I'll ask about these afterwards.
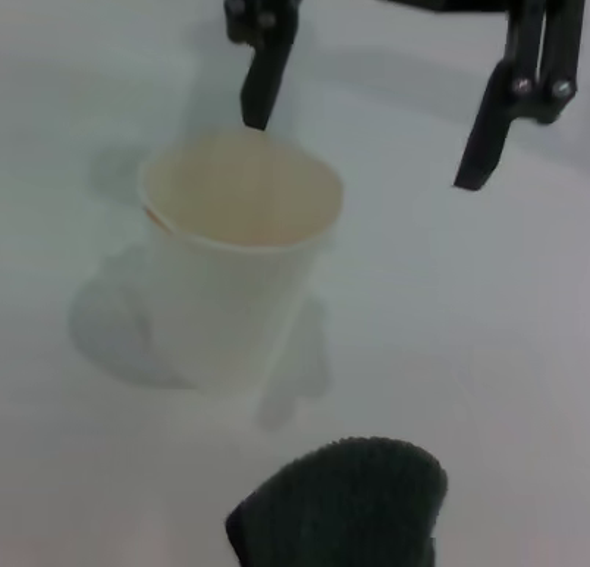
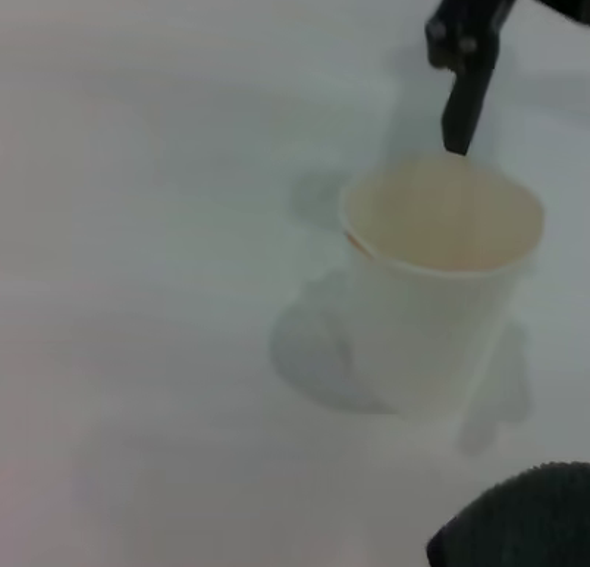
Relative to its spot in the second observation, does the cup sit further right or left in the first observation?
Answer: left
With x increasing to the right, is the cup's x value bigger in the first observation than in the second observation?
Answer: no
